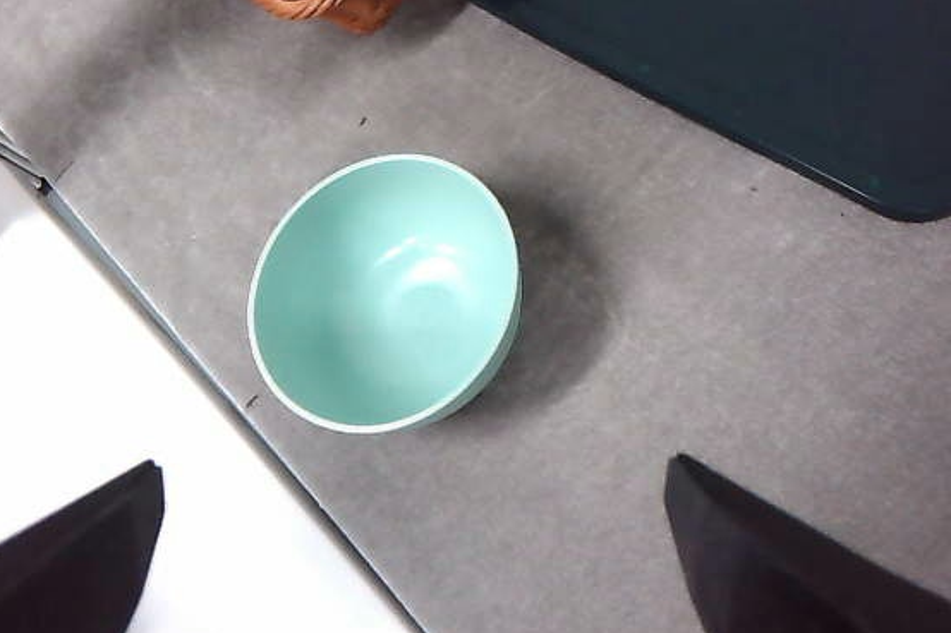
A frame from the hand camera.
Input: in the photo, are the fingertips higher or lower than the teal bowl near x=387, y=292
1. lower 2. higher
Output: 1.
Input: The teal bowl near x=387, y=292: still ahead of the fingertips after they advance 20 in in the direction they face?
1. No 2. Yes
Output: 1.
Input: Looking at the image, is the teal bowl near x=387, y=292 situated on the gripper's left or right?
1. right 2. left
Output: 2.
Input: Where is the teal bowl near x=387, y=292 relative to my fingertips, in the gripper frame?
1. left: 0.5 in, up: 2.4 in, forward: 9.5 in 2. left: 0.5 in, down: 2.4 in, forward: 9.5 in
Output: 2.
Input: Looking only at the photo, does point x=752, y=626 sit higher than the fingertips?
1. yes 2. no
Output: 2.
